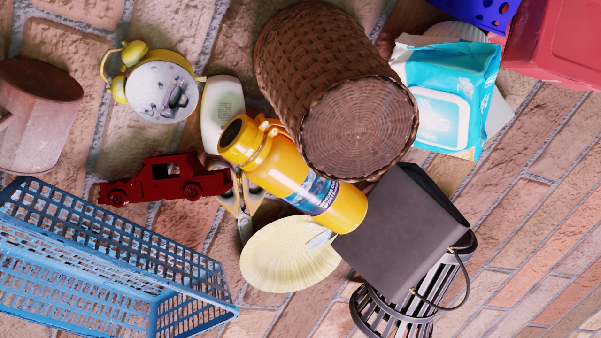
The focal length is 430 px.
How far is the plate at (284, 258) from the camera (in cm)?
75.1
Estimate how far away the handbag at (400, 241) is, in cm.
63.8
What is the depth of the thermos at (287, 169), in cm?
60.0
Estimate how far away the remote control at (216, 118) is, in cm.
57.9
